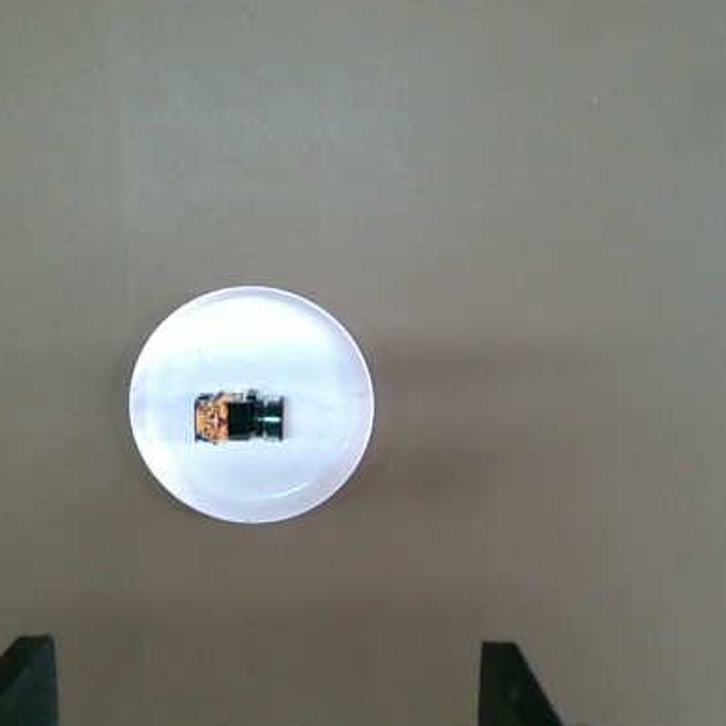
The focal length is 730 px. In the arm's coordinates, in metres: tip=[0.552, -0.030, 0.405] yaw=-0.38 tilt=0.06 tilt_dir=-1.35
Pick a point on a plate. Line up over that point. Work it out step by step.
Plate: pixel (266, 341)
Spot straight below the gripper: (285, 387)
Error right in the image ≈ -0.013 m
Error up in the image ≈ 0.036 m
Image right, in the arm's axes = (cos(yaw), sin(yaw)) = (cos(-0.38), sin(-0.38)) = (0.929, -0.371)
Image up, in the arm's axes = (-sin(yaw), cos(yaw)) = (0.371, 0.929)
Move = error right × image right + error up × image up = -0.013 × (0.929, -0.371) + 0.036 × (0.371, 0.929) = (0.001, 0.038) m
New position = tip + move = (0.552, -0.030) + (0.001, 0.038) = (0.553, 0.008) m
Distance to move = √(0.001² + 0.038²) = 0.038 m
Lined up already (within 0.02 m)? 0.038 ≥ 0.02, so no
